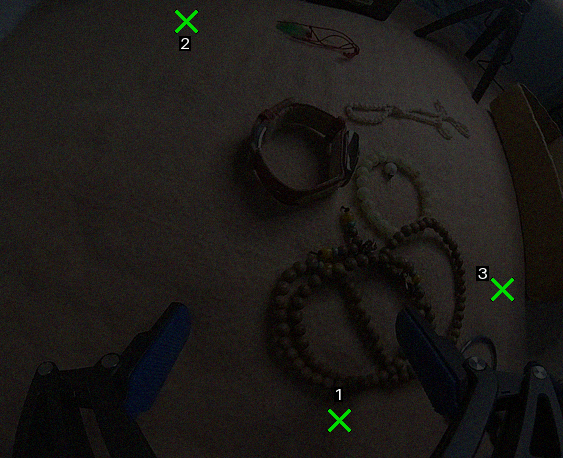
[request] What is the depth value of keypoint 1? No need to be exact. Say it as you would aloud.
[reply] one hundred eleven millimetres
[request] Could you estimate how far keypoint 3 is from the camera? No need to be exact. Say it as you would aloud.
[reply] one hundred sixty millimetres
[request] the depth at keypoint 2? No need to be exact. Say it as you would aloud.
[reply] one hundred fifty-eight millimetres
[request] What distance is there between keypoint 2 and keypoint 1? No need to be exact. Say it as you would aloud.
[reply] three hundred four millimetres
